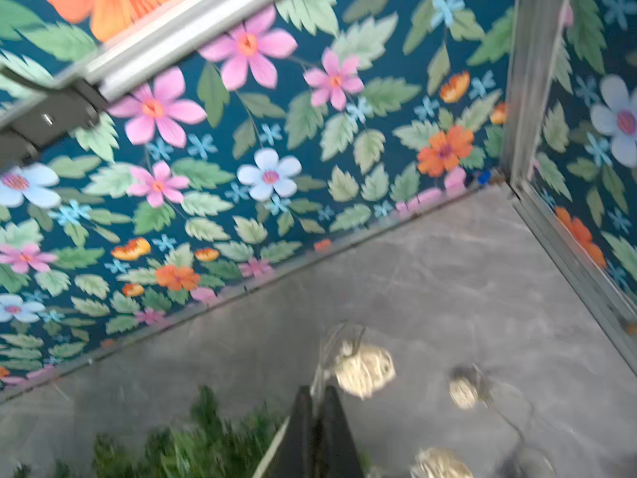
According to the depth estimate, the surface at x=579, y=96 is 36.7 cm from the camera.
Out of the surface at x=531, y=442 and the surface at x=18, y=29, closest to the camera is the surface at x=18, y=29.
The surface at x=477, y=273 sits 48.1 cm from the camera.
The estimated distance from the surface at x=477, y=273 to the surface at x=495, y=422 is 17.6 cm.
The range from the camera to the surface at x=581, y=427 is 37.4 cm.
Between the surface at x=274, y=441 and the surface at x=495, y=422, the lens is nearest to the surface at x=274, y=441.
